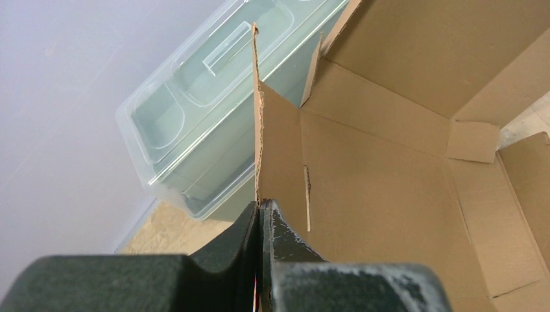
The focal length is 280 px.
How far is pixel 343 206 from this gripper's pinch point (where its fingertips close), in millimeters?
123

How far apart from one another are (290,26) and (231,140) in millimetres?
158

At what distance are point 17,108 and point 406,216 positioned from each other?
0.55 metres

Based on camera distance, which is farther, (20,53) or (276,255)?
(20,53)

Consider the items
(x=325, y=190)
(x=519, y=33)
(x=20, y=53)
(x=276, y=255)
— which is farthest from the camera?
(x=20, y=53)

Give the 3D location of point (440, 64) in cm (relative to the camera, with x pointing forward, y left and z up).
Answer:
(31.0, -18.1, 10.5)

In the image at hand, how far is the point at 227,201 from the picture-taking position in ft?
1.36

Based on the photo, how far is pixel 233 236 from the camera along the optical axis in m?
0.09

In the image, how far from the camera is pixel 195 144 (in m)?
0.34

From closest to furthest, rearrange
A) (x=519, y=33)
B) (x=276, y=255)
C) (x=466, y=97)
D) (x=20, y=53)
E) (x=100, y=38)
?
(x=276, y=255)
(x=519, y=33)
(x=466, y=97)
(x=20, y=53)
(x=100, y=38)

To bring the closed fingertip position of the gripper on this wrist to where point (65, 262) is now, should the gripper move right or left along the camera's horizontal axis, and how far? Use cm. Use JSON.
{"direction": "left", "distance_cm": 1.8}

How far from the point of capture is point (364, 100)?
31.0cm

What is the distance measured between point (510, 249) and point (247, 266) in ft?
1.29

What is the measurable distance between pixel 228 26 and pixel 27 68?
0.965 feet

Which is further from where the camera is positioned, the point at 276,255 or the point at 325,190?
the point at 325,190

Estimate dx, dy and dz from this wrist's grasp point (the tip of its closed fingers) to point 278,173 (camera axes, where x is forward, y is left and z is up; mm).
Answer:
(56, -7, 13)

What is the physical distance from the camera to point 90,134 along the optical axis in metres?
0.49

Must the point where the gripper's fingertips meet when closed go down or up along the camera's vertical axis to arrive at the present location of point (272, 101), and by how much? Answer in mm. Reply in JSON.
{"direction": "up", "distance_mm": 70}

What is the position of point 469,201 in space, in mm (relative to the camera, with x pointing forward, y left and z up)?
(368, -255, -57)

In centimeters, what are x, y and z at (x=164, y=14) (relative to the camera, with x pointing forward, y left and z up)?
(47.7, 19.9, 24.8)

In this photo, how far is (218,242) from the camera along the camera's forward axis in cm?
8.9

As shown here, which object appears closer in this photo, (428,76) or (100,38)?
(428,76)

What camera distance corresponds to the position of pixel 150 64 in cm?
50.2

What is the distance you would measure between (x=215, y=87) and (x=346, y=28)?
17.4 cm

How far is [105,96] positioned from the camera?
1.565 ft

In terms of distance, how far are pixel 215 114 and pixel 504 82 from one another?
350mm

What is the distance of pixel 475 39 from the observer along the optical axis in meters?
0.29
